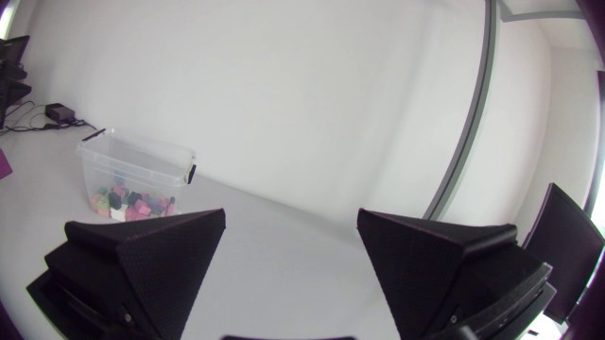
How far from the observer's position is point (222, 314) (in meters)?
0.302

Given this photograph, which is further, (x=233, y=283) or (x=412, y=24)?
(x=412, y=24)

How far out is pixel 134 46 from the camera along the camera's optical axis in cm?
63.6

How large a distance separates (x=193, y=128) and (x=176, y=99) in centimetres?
13.7

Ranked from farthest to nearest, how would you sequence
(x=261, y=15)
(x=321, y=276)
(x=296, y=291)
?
(x=261, y=15) → (x=321, y=276) → (x=296, y=291)

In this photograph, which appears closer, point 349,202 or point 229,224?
point 229,224

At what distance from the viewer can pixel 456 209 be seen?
89.4cm

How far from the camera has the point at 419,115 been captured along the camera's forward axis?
753 millimetres

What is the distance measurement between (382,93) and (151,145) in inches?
30.68

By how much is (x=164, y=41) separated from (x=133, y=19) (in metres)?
0.256

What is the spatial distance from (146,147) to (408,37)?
3.224ft

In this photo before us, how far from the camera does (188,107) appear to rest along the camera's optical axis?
0.725 meters

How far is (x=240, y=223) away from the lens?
607 mm

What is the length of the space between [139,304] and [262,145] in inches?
29.36

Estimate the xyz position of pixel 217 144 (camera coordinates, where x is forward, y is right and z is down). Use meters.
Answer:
(0.769, -0.284, -0.053)

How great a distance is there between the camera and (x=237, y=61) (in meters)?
0.687

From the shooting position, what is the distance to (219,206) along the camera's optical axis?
651 mm

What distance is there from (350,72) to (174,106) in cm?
67.0

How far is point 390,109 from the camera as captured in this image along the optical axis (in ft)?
2.444

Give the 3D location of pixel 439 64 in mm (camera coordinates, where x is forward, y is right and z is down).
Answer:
(692, 612, -399)

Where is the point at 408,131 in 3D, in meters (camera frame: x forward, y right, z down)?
(0.771, 0.460, -0.110)

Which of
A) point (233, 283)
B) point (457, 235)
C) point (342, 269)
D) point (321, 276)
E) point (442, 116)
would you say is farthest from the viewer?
point (442, 116)

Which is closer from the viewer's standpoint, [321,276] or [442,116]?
[321,276]
